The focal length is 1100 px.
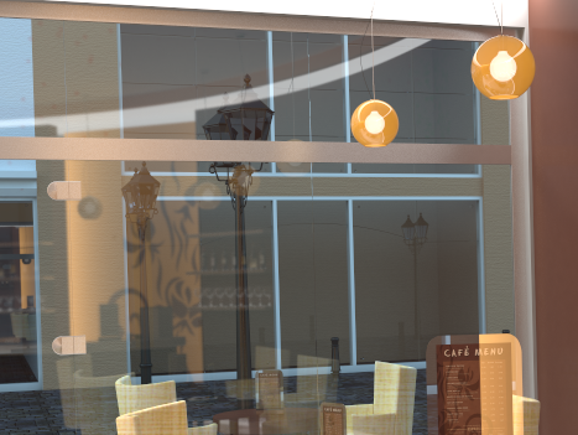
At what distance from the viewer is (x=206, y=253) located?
748 cm

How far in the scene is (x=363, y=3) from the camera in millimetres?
7790

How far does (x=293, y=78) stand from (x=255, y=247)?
1.20 meters

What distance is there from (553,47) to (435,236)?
1.57 meters

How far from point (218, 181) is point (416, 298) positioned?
1644 mm

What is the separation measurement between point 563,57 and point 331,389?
2.82m

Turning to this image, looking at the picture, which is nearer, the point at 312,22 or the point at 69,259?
the point at 69,259

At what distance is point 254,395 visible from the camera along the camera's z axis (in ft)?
24.6

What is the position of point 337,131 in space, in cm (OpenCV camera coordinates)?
(34, -60, 777)

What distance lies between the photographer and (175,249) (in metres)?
7.42

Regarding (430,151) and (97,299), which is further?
(430,151)

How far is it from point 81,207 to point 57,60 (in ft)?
3.14

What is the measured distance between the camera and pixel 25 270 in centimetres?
717

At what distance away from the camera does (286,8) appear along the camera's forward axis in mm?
7642

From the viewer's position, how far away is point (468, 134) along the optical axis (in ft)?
26.4

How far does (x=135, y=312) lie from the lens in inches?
289

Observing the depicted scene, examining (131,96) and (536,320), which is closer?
(131,96)

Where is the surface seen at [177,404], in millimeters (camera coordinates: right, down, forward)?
(-626, 1054, 6192)

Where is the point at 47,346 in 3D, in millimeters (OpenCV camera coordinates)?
(-1550, 834, 7170)

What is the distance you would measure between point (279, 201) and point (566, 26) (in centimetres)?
232

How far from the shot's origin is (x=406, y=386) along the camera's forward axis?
778 cm
